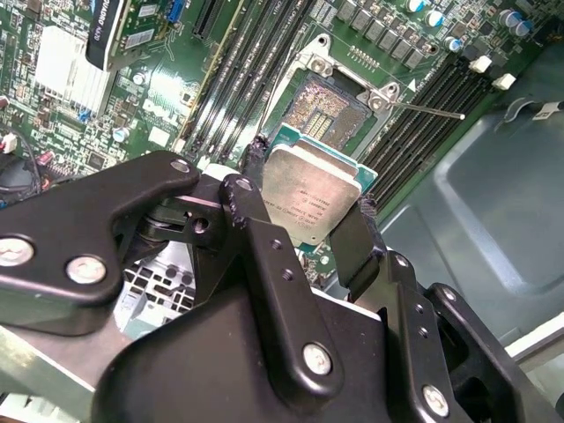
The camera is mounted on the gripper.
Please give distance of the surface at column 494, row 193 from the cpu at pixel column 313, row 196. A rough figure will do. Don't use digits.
Thirteen centimetres
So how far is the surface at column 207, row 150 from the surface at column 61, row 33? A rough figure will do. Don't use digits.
Eleven centimetres
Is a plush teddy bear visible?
Nope
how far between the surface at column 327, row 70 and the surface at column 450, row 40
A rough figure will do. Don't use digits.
Eight centimetres
